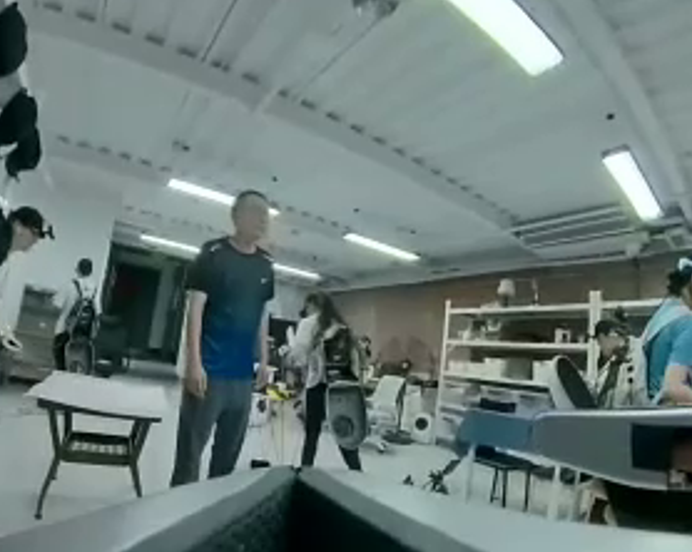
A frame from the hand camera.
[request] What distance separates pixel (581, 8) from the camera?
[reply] roughly 1444 mm
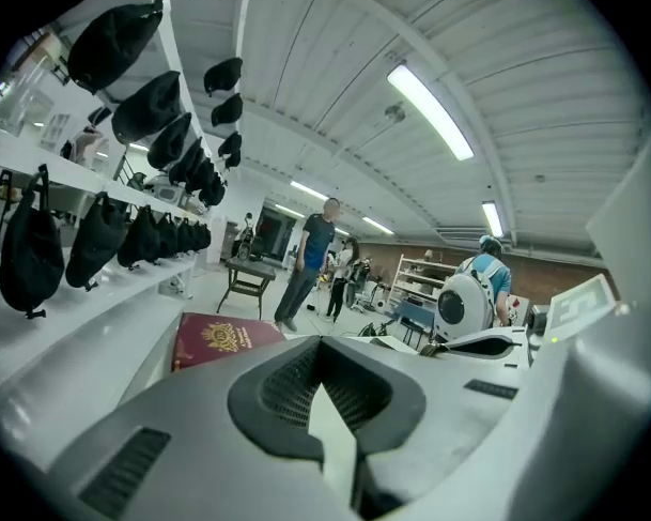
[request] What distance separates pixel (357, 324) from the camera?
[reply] roughly 3096 mm
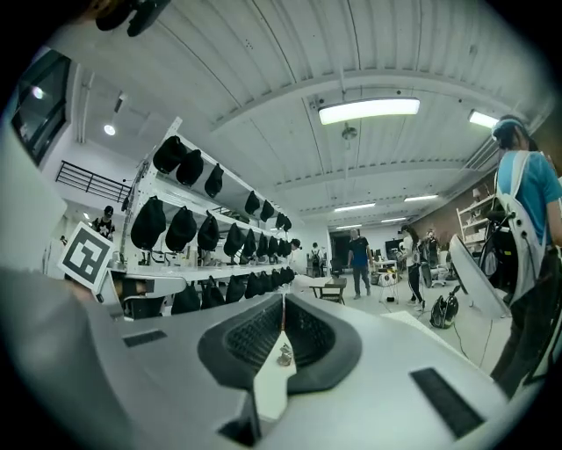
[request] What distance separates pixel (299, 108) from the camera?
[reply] roughly 1373 mm
